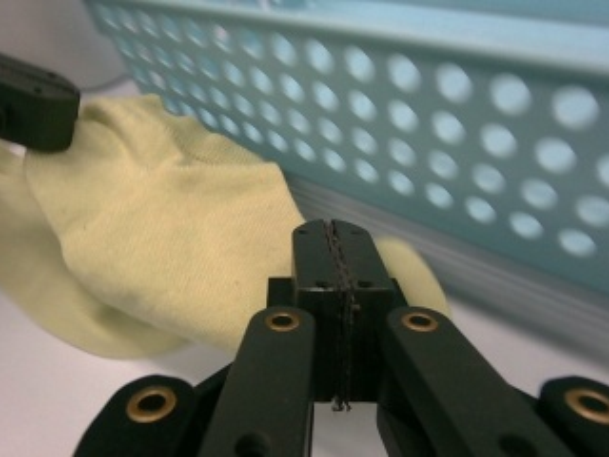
Query: From the camera's point of view, is the cloth at (166, 229) more than 90 millimetres away? Yes or no?
Result: Yes.
Query: Depth check: which is nearer the camera, the point at (311, 176) or the point at (493, 238)?
Result: The point at (493, 238).
Query: Does the point at (162, 27) sit beyond the 300 millimetres mark from the camera? Yes or no?
Result: No.
Query: distance from camera to the point at (250, 143)?
Result: 200 millimetres.
Query: How far is the point at (21, 416) from me, looking through this camera?
Result: 143 millimetres.
